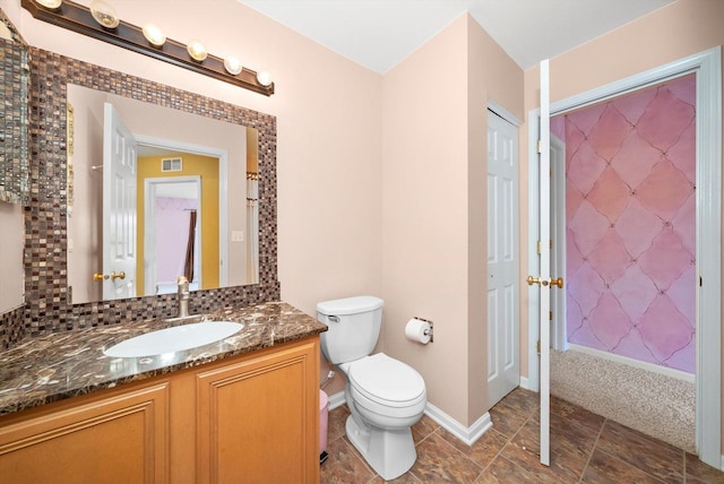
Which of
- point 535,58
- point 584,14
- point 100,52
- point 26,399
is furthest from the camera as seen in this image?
point 535,58

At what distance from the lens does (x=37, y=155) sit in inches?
40.3

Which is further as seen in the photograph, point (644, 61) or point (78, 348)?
point (644, 61)

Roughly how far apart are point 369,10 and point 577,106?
5.11 ft

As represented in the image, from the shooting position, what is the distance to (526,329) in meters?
2.10

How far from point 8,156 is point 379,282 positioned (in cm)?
193

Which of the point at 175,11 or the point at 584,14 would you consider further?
the point at 584,14

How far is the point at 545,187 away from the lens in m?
1.37

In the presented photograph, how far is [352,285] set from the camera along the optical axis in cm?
197

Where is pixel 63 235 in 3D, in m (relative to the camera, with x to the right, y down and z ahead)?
(-1.20, -0.03, 1.07)

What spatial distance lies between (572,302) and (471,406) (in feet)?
6.84

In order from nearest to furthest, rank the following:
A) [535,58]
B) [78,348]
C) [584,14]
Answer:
[78,348]
[584,14]
[535,58]

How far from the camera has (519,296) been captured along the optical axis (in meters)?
2.12

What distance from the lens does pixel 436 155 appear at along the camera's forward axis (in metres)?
1.73

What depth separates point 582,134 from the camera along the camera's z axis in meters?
2.71

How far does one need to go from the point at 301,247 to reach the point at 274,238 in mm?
192

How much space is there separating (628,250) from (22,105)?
408cm

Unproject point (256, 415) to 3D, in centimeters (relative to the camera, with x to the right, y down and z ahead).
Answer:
(-39, 64, 98)

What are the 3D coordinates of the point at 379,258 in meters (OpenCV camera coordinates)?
(0.14, 0.13, 2.15)

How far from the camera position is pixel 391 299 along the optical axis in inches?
80.9

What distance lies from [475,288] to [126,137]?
1.96 metres

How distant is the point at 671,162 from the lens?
225cm

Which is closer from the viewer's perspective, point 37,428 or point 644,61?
point 37,428
